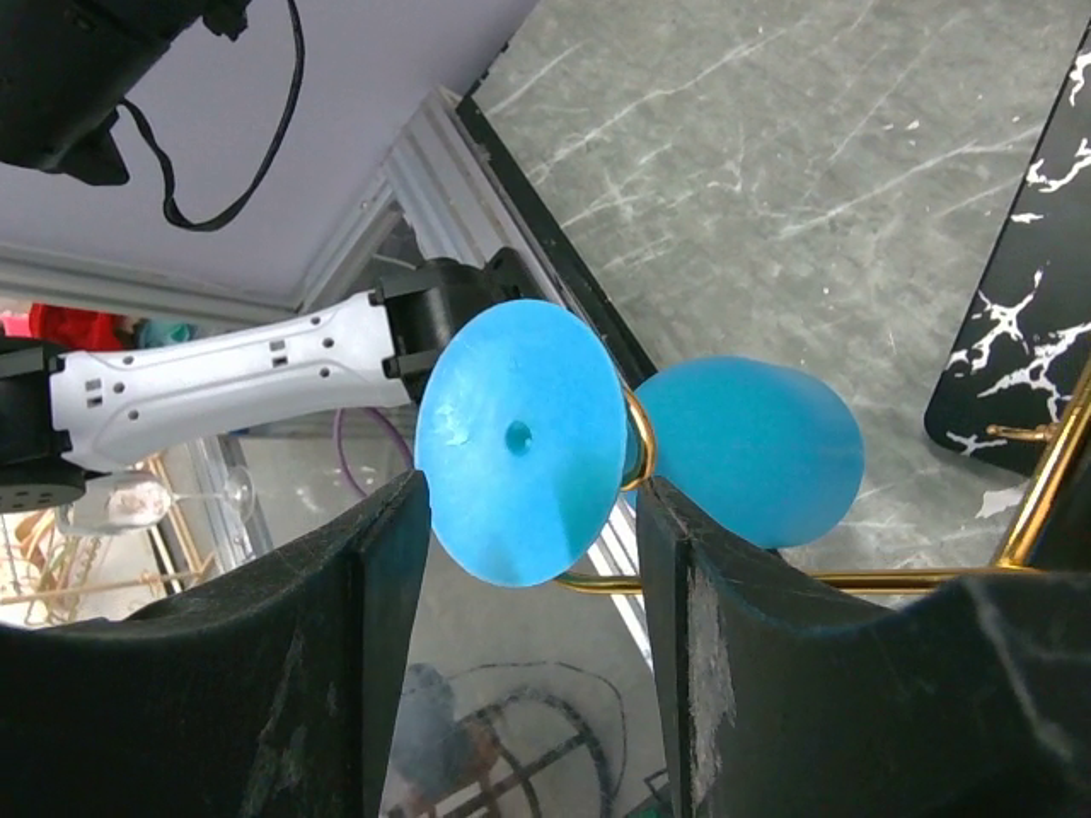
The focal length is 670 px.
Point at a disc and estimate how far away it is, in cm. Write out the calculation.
Pixel: (520, 425)
Endpoints: (521, 300), (521, 585)
Span in pixels = 585 - 300 = 285 px
Real span ≈ 7.3 cm
Distance = focal length × real span / span in pixels = 670 × 7.3 / 285 = 17.2 cm
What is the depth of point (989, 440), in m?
0.332
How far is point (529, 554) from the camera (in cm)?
16.7
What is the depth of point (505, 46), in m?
0.589
